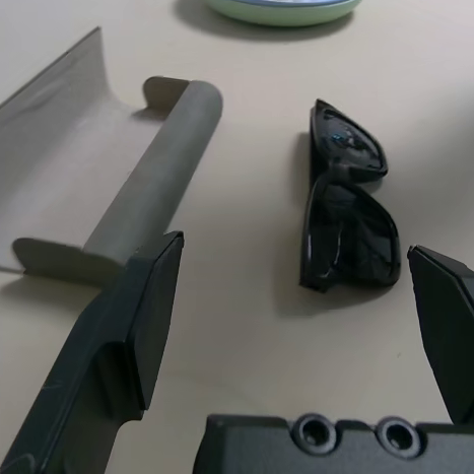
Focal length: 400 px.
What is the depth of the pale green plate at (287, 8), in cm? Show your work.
Physical size ≈ 14.4 cm
Edges: (209, 5), (350, 12)
Apparent size = √((350 − 209)² + (12 − 5)²) = 141 px
Distance = focal length × physical size / apparent size = 400 × 14.4 / 141 = 40.9 cm
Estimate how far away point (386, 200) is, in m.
0.234
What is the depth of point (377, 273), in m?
0.192
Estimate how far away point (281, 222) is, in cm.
21.8
